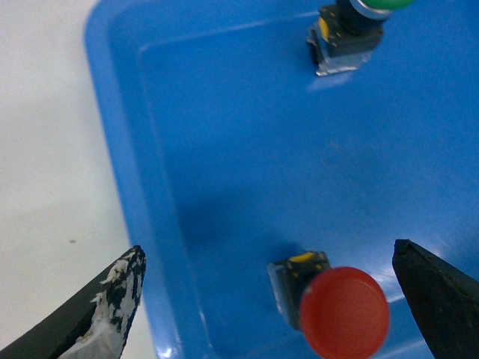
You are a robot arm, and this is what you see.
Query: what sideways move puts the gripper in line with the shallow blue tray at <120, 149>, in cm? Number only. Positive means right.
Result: -7.7
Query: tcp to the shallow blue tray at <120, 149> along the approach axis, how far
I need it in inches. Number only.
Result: 3.1
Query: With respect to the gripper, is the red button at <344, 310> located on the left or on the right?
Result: right
